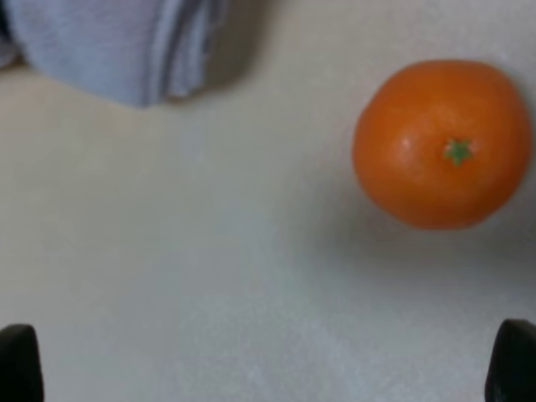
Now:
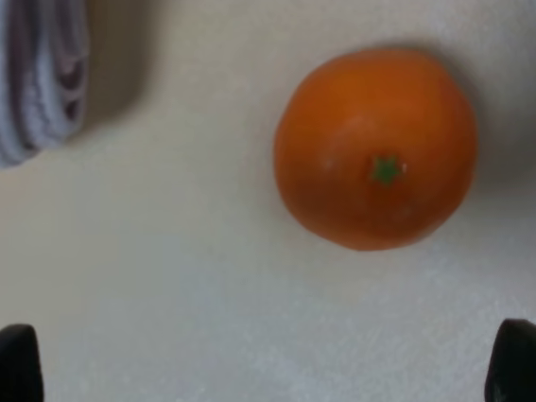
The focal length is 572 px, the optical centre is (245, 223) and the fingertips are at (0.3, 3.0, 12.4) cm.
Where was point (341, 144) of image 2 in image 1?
[425, 126]
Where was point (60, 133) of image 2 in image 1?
[191, 84]
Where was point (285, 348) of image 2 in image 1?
[329, 319]
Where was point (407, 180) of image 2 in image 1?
[475, 162]
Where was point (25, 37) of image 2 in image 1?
out of view
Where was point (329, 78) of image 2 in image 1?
[418, 73]
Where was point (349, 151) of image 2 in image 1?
[430, 132]
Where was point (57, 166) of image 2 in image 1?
[169, 118]
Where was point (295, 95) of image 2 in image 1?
[385, 85]
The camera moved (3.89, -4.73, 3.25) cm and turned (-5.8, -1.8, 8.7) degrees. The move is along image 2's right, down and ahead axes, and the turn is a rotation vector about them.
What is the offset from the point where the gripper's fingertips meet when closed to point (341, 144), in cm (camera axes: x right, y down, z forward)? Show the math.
In image 1: (425, 126)
Lens distortion: small
Corrected for the turn = (425, 126) rotated by (5.8, 1.8, -8.7) degrees = (428, 35)
Shift in y = 35 − 144 = -109 px
Pixels from centre = 35 − 223 = -188 px
Depth = (focal length × move down − pixels from centre × move ahead) ÷ shift = (572 × (-4.73) − (-188) × 3.25) ÷ (-109) = (-2705.56 − (-611)) ÷ (-109) = -2094.56 ÷ (-109) = 19.2 cm
Right of the camera = (x − centre x) × depth ÷ focal length = (341 − 245) × 19.2 ÷ 572 = 3.2 cm
Down from the camera = (y − centre y) × depth ÷ focal length = (144 − 223) × 19.2 ÷ 572 = -2.7 cm
Offset = (right, down, depth) − fingertips = (3.2, -2.7, 19.2) − (0.3, 3.0, 12.4) = (2.9, -5.7, 6.8) cm
If I closed now, would that point be between the fingertips? no
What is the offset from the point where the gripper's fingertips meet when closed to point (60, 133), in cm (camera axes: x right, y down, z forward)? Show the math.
In image 1: (191, 84)
Lens distortion: small
Corrected for the turn = (191, 84) rotated by (5.8, 1.8, -8.7) degrees = (182, 30)
Shift in x = 182 − 60 = 122 px
Pixels from centre = 182 − 245 = -63 px
Depth = (focal length × move right − pixels from centre × move ahead) ÷ shift = (572 × 3.89 − (-63) × 3.25) ÷ 122 = (2225.08 − (-204.75)) ÷ 122 = 2429.83 ÷ 122 = 19.9 cm
Right of the camera = (x − centre x) × depth ÷ focal length = (60 − 245) × 19.9 ÷ 572 = -6.4 cm
Down from the camera = (y − centre y) × depth ÷ focal length = (133 − 223) × 19.9 ÷ 572 = -3.1 cm
Offset = (right, down, depth) − fingertips = (-6.4, -3.1, 19.9) − (0.3, 3.0, 12.4) = (-6.7, -6.1, 7.5) cm
If I closed now, would that point be between the fingertips? no
